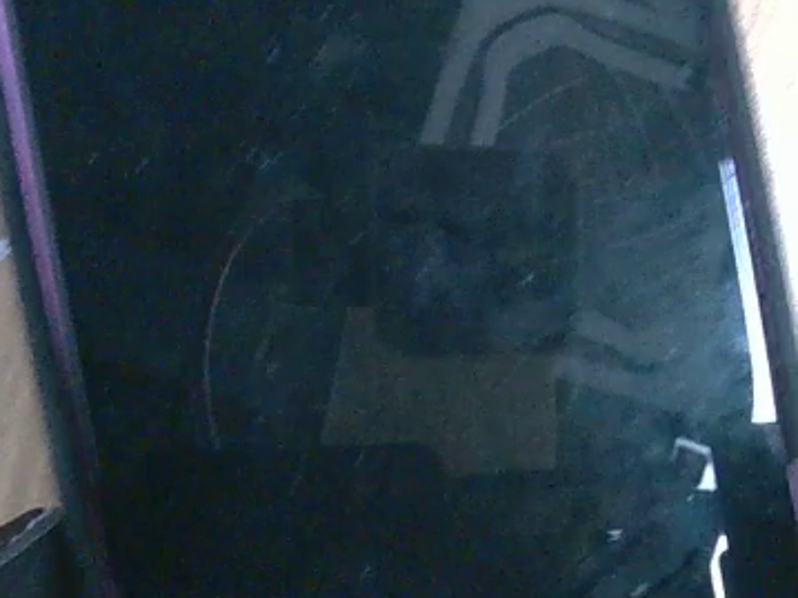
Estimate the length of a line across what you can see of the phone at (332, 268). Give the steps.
Actual span ≈ 8.4 cm
Opposite edges: (34, 325), (766, 187)
Span in the image = √((766 − 34)² + (325 − 187)²) = 745 px
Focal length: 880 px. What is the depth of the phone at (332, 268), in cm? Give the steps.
Distance = focal length × actual span ÷ span in the image = 880 × 8.4 ÷ 745 = 9.9 cm
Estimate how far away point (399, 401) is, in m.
0.097
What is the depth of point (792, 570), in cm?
9.9
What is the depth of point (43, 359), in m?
0.097
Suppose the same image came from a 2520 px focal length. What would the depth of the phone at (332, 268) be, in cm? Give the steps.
Distance = focal length × actual span ÷ span in the image = 2520 × 8.4 ÷ 745 = 28.4 cm
